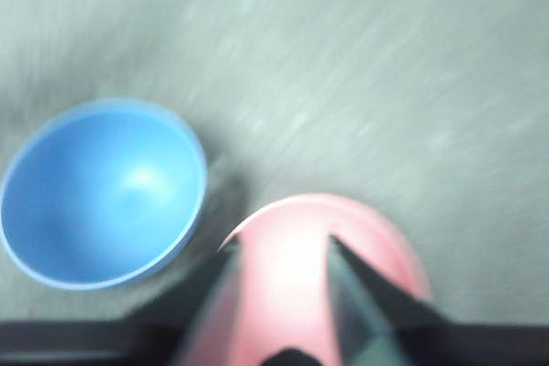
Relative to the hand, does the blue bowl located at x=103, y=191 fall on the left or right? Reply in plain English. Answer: I'm going with left.
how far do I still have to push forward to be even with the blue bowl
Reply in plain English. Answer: That'd be 21.0 centimetres.
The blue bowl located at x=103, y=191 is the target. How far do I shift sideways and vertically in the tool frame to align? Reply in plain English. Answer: Go 15.6 centimetres left and 8.1 centimetres down.
